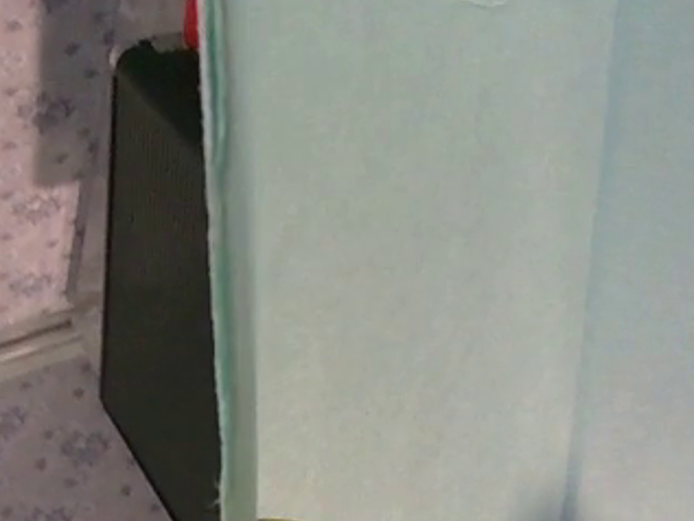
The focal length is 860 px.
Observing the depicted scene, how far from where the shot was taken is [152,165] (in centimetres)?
42.9

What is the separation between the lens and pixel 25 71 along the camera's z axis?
60.1 cm

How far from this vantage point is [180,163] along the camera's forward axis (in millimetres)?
403

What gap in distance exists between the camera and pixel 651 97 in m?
0.144

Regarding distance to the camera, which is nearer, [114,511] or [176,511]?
[176,511]

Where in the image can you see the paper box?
(408, 272)

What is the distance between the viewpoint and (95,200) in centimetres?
72.5

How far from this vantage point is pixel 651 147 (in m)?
0.146

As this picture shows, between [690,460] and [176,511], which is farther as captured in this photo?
[176,511]

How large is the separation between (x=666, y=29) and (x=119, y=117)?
1.148ft

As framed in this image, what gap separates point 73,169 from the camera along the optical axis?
0.715 meters

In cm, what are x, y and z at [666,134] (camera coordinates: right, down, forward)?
(5.1, -2.0, 14.6)

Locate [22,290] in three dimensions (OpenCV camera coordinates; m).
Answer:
(-0.319, 0.029, 0.810)

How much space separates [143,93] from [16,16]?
206 mm

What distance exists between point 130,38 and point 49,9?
6.6 centimetres

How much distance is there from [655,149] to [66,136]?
23.90 inches

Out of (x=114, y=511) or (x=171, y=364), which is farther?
(x=114, y=511)

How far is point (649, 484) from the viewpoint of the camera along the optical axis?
162mm
